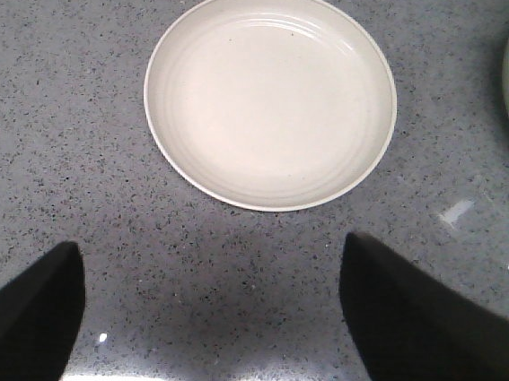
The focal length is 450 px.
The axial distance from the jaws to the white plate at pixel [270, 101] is 10.0 in.
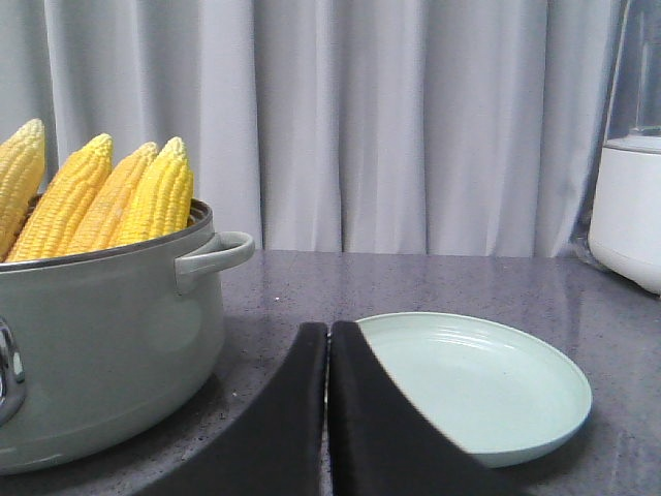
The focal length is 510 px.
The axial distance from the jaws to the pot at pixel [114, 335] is 5.8 in.
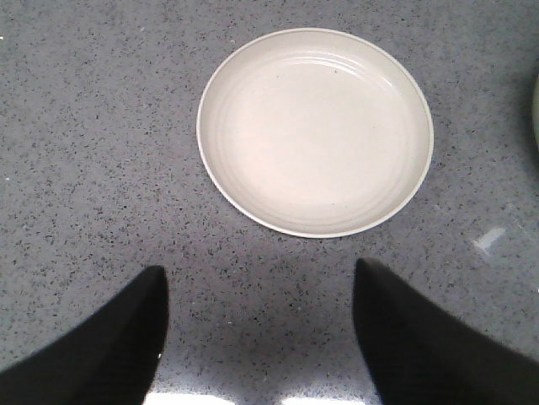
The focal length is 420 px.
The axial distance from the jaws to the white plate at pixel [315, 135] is 10.0 in.
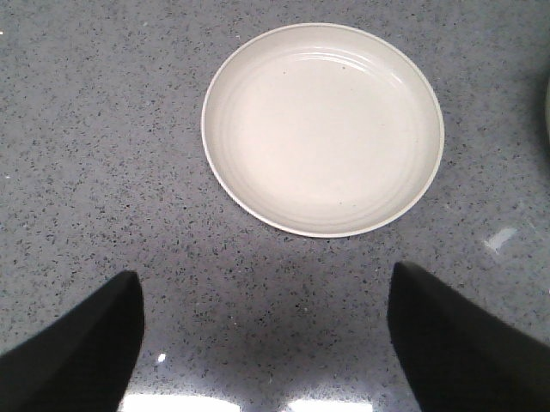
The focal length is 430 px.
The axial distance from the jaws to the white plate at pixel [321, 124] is 10.2 in.
